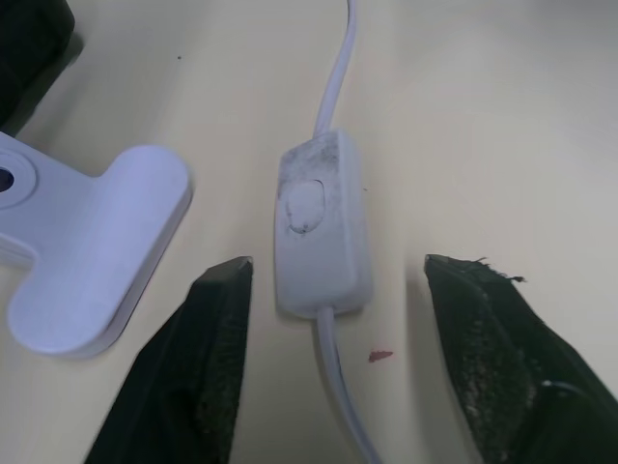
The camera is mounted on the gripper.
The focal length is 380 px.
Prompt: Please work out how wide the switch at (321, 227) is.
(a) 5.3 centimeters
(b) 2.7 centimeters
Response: (b) 2.7 centimeters

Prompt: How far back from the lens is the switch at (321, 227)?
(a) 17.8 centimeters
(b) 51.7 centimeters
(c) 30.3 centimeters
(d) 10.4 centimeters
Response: (d) 10.4 centimeters

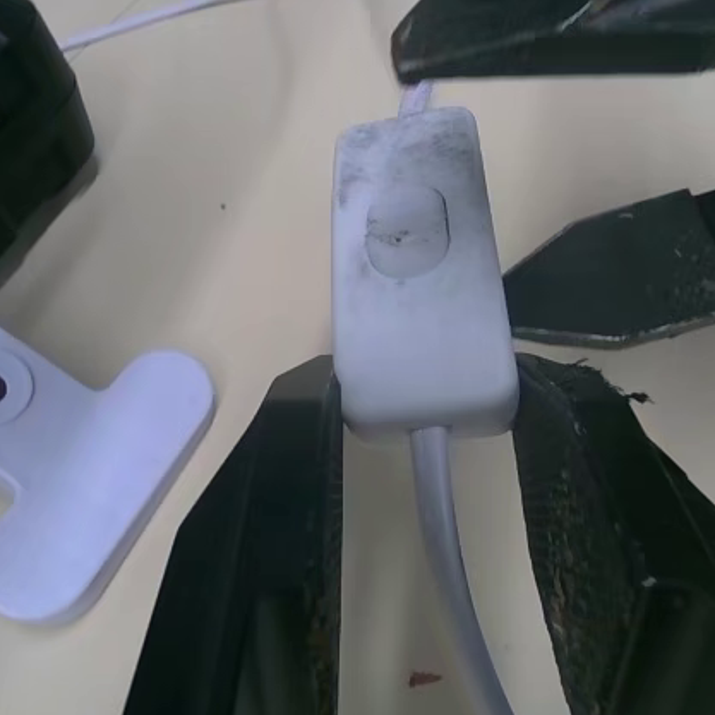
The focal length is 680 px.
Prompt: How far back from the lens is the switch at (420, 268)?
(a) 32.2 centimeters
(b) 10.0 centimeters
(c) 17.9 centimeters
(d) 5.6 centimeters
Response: (b) 10.0 centimeters

